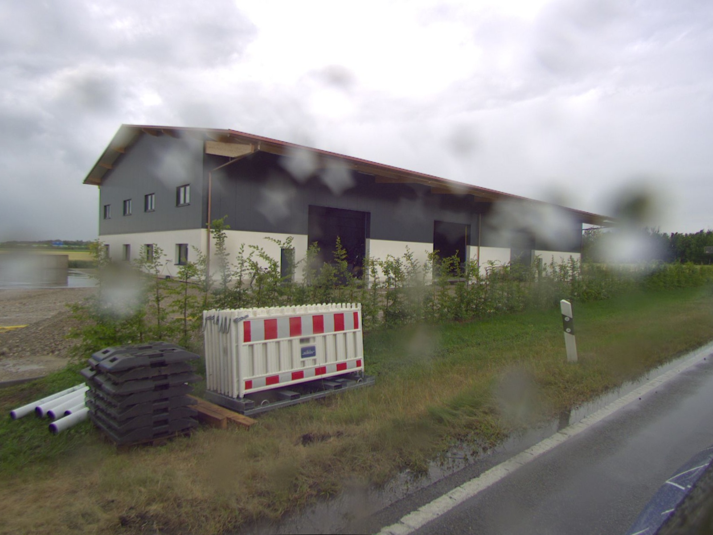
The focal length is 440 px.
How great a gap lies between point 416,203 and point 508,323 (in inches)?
1000

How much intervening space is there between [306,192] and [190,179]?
7419mm

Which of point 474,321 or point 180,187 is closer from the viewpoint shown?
point 474,321

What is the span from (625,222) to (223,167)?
54781mm

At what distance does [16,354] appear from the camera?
27.4 feet

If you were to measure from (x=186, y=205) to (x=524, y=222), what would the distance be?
38.2m

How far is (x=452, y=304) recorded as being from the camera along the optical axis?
12.0 m

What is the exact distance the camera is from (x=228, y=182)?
978 inches

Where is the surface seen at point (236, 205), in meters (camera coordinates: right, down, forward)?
(-7.02, -3.49, 25.32)

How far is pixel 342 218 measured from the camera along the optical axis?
60957mm

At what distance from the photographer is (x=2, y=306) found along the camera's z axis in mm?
13730

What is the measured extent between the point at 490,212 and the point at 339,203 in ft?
67.0

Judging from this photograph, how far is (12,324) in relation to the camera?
35.2ft

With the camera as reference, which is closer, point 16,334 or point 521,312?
point 16,334

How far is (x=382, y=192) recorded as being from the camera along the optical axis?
112 feet

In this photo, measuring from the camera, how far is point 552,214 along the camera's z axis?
182ft

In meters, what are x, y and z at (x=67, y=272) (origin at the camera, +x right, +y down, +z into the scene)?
(-28.54, 0.45, 41.74)

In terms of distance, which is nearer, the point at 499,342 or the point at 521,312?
the point at 499,342

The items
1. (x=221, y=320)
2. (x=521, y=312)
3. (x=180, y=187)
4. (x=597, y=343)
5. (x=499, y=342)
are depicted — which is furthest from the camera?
(x=180, y=187)

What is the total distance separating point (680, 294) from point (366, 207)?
63.2ft

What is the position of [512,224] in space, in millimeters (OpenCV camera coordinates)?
(16499, -4398, 48405)

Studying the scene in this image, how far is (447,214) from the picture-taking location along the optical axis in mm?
40181

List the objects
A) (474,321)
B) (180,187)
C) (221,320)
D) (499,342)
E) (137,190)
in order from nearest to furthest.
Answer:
(221,320), (499,342), (474,321), (180,187), (137,190)
